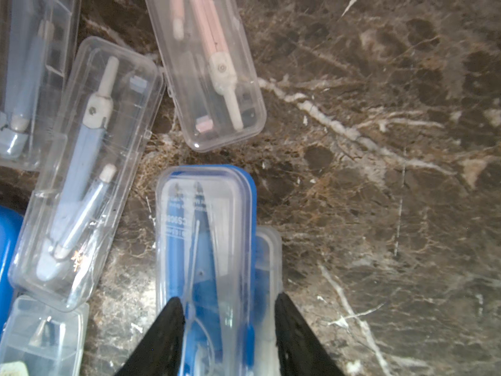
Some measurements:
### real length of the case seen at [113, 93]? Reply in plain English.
Physically, the case seen at [113, 93] is about 145 millimetres in length.

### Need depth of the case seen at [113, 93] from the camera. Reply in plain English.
The camera is separated from the case seen at [113, 93] by 120 millimetres.

